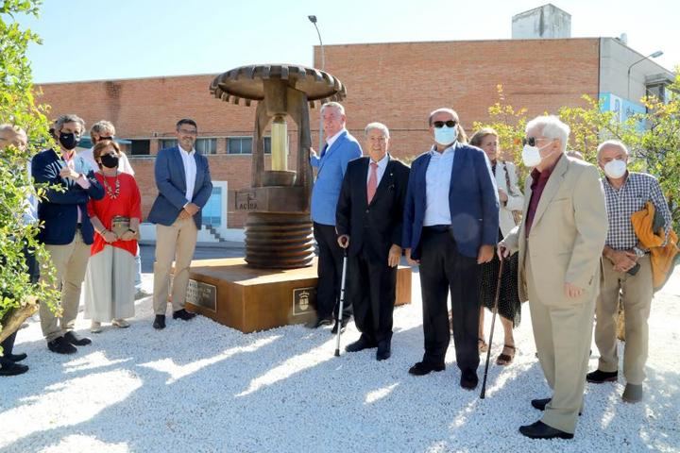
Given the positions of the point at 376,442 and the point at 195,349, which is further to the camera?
the point at 195,349

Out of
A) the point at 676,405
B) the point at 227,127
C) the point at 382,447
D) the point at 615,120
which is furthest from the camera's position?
the point at 227,127

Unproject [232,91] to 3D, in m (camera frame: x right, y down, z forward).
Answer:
(-1.19, -1.50, 5.66)

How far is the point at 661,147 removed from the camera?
4445mm

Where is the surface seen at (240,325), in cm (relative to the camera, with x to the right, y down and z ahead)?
(-88, 88, 453)

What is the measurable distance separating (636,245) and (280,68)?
3219 millimetres

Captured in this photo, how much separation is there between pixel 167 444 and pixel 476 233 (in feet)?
7.30

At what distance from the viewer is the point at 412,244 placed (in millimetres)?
3629

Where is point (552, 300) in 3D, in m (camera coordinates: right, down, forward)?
(1.14, 0.40, 2.74)

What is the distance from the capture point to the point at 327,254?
187 inches

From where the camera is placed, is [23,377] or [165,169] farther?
[165,169]

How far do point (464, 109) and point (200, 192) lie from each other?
19.2m

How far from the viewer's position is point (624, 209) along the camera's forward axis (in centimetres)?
331

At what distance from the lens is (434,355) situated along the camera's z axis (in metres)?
3.69

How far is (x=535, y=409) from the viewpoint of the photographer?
3051 mm

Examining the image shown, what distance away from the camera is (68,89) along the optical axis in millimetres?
25609

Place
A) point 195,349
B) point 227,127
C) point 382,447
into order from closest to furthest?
point 382,447, point 195,349, point 227,127

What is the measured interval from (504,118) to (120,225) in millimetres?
17244

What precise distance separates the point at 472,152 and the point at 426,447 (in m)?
1.91

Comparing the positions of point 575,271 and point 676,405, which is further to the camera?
point 676,405

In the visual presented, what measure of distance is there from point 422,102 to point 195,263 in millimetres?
18443

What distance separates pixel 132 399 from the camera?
3.12 m

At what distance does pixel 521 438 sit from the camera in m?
2.67
